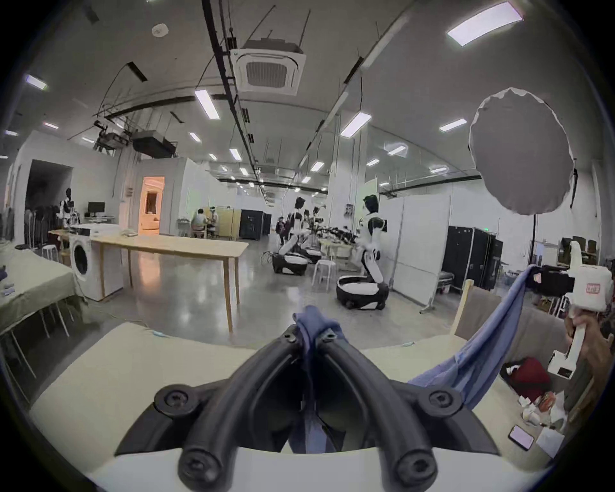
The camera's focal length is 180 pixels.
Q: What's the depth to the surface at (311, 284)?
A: about 3.19 m
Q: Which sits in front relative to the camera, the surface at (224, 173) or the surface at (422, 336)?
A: the surface at (422, 336)
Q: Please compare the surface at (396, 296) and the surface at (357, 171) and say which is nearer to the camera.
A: the surface at (396, 296)
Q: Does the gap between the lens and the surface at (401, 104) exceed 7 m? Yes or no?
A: no
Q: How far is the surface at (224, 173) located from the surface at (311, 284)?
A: about 6.99 m
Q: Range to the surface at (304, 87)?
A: about 3.97 m
